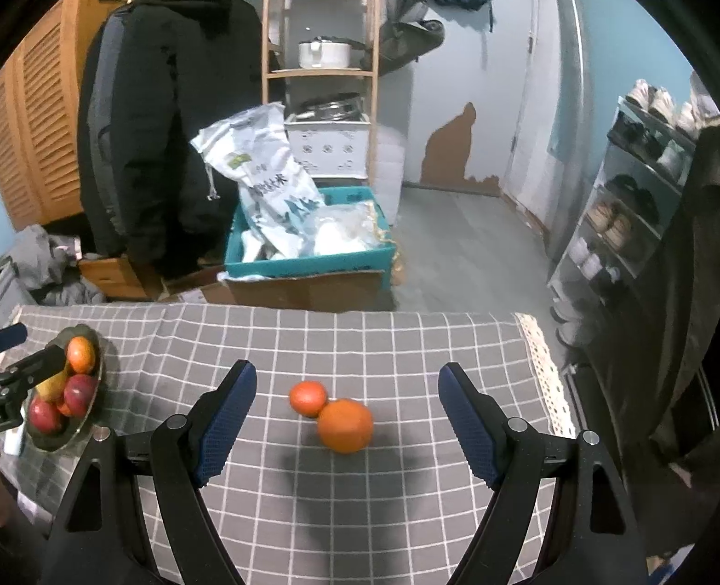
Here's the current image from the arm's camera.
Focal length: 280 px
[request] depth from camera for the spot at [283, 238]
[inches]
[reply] About 23.2 inches
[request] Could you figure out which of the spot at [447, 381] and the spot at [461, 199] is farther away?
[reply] The spot at [461, 199]
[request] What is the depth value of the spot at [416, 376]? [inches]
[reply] About 14.4 inches
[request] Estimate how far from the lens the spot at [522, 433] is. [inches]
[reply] About 2.6 inches
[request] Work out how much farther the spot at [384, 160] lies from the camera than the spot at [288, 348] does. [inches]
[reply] About 26.2 inches
